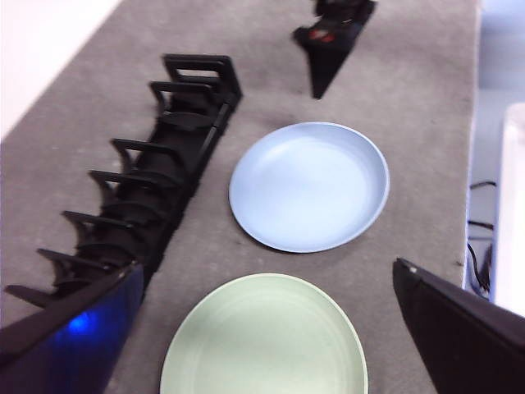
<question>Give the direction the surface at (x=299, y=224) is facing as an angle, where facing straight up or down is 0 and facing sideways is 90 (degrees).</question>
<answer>1 degree</answer>
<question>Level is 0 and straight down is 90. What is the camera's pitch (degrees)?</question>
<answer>55 degrees</answer>
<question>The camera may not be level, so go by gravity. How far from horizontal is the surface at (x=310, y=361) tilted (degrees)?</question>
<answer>1 degree</answer>
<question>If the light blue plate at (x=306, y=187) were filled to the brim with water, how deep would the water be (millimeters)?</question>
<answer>18 mm</answer>
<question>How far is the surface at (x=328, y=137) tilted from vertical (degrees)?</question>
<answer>52 degrees</answer>
